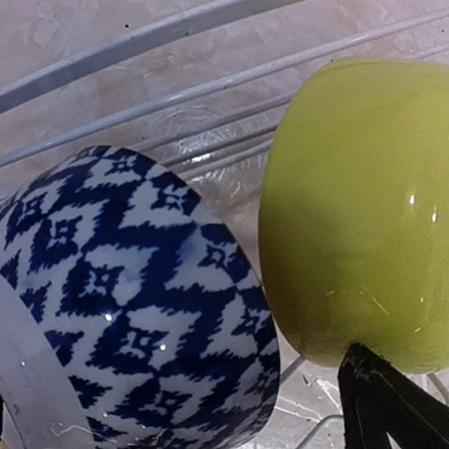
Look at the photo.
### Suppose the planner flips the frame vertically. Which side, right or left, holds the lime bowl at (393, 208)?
right

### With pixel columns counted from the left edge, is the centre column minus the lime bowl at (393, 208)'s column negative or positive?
negative

